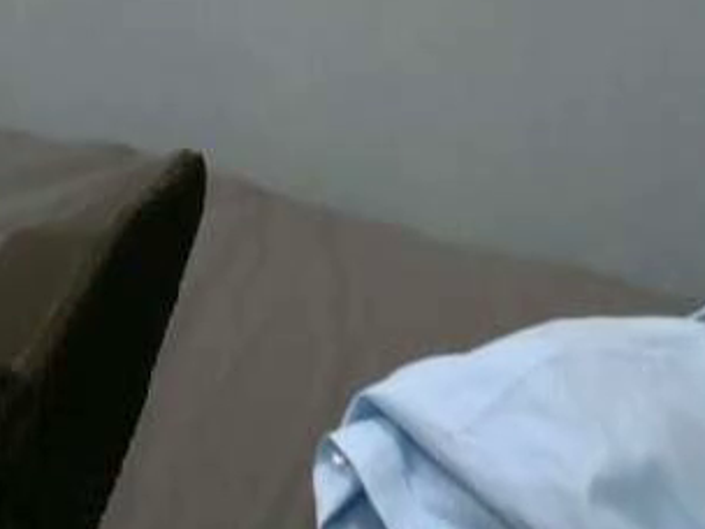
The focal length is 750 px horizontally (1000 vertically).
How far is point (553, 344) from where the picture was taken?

About 0.420 m.

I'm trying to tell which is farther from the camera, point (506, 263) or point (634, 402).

Point (506, 263).

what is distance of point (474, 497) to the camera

About 0.392 m.

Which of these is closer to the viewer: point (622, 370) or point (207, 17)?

Point (622, 370).

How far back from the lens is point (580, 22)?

About 0.726 m.

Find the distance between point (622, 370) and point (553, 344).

About 0.039 m.

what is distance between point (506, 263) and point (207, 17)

About 0.389 m.

